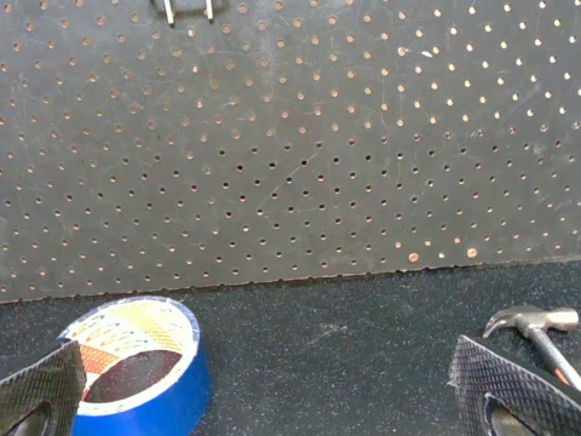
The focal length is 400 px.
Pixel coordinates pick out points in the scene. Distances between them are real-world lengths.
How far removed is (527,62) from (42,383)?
35.2cm

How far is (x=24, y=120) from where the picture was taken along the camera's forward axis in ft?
0.968

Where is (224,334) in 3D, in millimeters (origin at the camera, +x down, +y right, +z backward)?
(90, -51, -302)

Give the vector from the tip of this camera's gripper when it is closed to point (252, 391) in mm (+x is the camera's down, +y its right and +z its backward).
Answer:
(83, -20, -160)

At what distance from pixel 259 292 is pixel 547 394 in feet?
0.925

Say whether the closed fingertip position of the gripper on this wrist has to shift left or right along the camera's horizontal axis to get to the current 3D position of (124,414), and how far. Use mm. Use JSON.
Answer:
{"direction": "left", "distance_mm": 76}

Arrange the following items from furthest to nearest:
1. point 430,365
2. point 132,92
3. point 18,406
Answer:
point 132,92
point 430,365
point 18,406

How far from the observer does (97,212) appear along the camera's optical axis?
0.322 meters

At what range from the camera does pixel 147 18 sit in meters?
0.278

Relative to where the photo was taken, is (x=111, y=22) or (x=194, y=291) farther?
(x=194, y=291)

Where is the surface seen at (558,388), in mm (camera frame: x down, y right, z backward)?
(30, 47, -71)

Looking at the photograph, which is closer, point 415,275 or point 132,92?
point 132,92

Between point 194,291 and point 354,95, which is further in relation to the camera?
point 194,291

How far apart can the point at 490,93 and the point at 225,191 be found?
0.218 m

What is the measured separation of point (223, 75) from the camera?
0.963ft

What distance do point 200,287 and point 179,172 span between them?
0.105 m

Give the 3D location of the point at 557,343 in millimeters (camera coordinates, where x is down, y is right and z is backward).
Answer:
(88, 187, -286)

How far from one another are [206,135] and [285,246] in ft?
0.371

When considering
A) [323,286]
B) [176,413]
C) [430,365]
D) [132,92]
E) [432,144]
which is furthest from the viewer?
[323,286]

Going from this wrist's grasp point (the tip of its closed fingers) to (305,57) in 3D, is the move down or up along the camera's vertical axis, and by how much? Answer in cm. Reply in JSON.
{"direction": "up", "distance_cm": 14.9}

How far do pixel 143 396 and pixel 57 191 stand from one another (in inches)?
7.84

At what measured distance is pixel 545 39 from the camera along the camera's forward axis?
299mm

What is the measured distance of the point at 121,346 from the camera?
0.274 m

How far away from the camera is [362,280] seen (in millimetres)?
351

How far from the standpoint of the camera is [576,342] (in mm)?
287

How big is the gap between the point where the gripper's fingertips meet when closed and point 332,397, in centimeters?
17.8

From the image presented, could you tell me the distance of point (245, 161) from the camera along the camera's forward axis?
0.315 meters
